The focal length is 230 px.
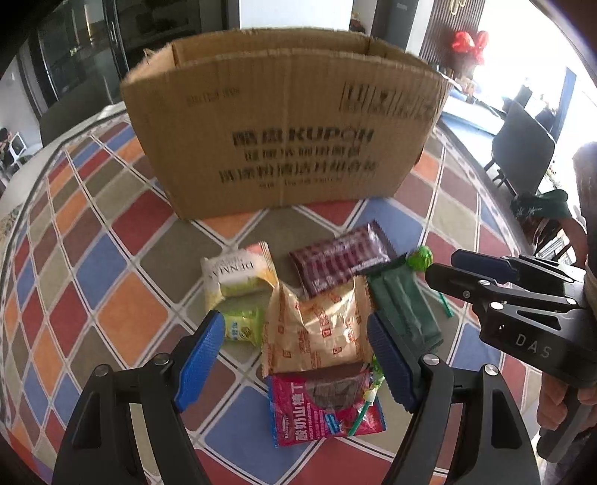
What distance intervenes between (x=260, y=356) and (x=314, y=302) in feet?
0.196

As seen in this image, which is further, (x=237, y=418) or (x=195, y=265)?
(x=195, y=265)

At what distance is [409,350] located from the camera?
75mm

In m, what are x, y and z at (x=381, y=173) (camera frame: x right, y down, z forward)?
(0.079, -0.074, 0.193)

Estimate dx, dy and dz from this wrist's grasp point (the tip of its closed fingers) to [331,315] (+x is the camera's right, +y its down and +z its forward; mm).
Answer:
(23, 4, 11)

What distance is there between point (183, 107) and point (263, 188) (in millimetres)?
98

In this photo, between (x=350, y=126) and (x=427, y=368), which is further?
(x=350, y=126)

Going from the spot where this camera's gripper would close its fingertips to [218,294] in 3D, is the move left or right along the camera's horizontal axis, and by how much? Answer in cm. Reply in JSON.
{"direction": "left", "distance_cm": 5.4}

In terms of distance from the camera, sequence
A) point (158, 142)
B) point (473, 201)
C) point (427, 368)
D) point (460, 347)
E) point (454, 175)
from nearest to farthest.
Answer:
point (427, 368) → point (158, 142) → point (460, 347) → point (473, 201) → point (454, 175)

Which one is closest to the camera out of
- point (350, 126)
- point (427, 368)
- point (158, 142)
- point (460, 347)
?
point (427, 368)

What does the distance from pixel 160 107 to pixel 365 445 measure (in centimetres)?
27.3

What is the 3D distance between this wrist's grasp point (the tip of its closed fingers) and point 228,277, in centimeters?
5.6

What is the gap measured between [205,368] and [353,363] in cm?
11.4

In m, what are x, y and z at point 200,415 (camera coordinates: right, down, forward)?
(-0.073, 0.123, 0.133)

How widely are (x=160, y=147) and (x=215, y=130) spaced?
0.041 meters

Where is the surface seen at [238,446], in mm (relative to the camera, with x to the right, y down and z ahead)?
(-43, 145, 124)

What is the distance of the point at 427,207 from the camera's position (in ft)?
0.775

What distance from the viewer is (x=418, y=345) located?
157 mm

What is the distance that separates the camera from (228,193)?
0.184m

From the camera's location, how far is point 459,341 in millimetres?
166

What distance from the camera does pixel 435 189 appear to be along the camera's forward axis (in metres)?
0.254

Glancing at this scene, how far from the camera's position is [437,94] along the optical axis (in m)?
0.112

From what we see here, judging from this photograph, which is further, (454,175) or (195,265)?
(454,175)

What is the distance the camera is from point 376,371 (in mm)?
145

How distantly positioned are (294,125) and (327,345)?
144mm

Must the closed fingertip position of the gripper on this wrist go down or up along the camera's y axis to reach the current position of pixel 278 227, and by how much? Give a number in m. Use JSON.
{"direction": "up", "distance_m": 0.060}

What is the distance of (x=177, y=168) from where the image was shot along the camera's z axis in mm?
144
